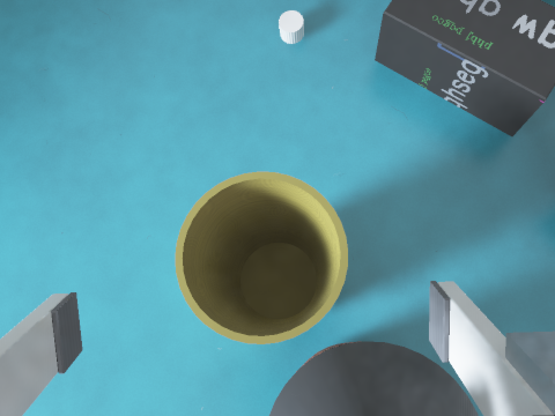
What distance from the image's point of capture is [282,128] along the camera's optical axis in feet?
1.098

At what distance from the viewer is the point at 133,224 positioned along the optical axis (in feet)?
1.076

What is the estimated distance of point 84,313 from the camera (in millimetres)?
318

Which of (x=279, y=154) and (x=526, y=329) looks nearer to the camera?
(x=526, y=329)

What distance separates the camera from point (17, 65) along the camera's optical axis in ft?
1.176

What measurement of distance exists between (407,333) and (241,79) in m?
0.176

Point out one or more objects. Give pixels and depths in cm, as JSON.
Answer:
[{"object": "cup", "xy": [261, 258], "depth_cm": 31.3}, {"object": "cap", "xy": [291, 27], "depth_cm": 33.5}, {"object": "box", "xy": [481, 52], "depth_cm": 28.1}]

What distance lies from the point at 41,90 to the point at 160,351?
6.99 inches

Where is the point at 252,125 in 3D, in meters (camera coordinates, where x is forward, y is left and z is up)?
(0.337, 0.015, 0.049)

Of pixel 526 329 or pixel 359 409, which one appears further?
pixel 526 329

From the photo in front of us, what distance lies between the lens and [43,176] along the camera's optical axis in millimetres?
339

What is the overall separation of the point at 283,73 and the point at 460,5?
107 millimetres

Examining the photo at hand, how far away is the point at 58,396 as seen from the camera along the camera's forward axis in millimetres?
309

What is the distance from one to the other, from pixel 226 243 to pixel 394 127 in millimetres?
126

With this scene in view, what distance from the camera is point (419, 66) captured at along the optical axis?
1.034 ft

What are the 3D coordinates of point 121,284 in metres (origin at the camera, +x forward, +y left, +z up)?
(0.320, 0.087, -0.043)

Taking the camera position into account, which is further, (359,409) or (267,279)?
(267,279)

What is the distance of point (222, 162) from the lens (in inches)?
13.10
